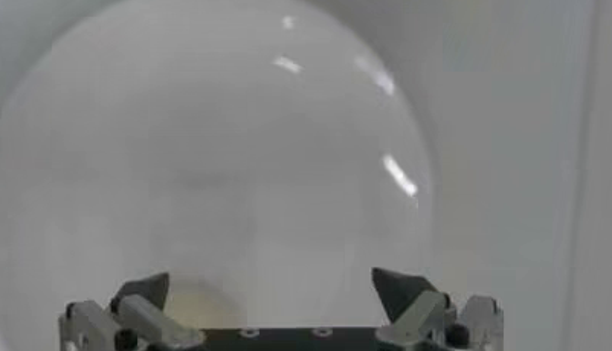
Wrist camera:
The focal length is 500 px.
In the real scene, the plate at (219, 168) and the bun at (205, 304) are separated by 0.09m, point to point.
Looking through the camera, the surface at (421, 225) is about 0.39m away.
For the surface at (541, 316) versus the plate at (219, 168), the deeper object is the surface at (541, 316).
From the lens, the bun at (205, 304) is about 0.34m away.
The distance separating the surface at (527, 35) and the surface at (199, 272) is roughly 0.33m.
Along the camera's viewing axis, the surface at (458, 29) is 0.41m out.
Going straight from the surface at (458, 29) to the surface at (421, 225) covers 0.16m.
